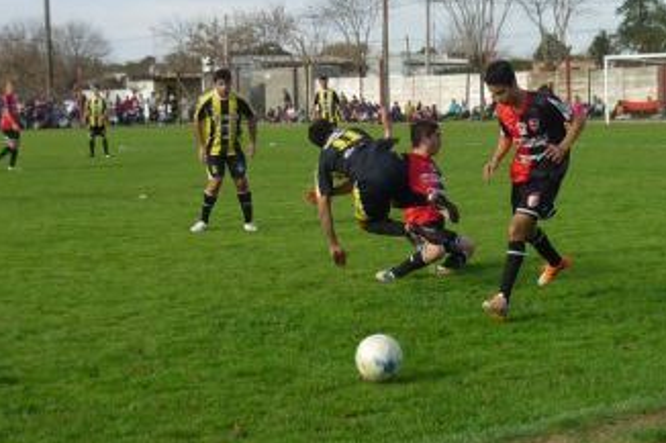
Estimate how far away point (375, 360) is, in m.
7.723
